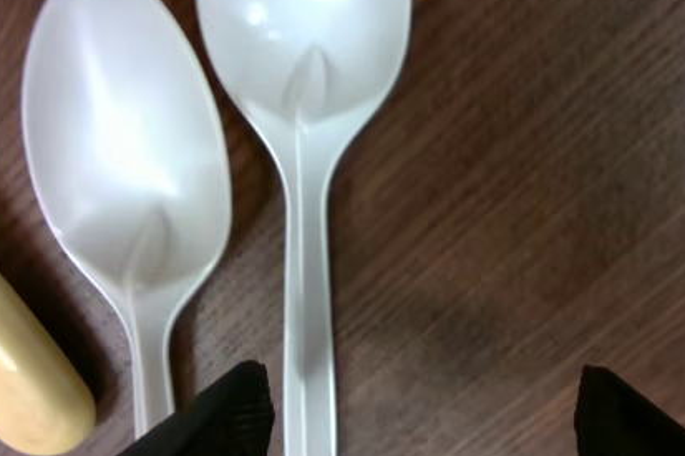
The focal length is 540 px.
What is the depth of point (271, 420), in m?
0.097
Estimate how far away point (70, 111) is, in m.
0.092
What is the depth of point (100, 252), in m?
0.103
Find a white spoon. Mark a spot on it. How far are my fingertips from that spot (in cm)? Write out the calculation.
Where the fingertips would meet: at (422, 389), depth ≈ 9.5 cm
White spoon: at (123, 141), depth ≈ 9.6 cm
Ahead = object depth - fingertip depth = 9.6 - 9.5 = 0.1 cm
Right of the fingertips ≈ -5.3 cm
Down from the fingertips ≈ -4.4 cm
Straight-line distance = sqrt(ahead^2 + right^2 + down^2) = sqrt(0.1^2 + (-5.3)^2 + (-4.4)^2) = 6.9 cm
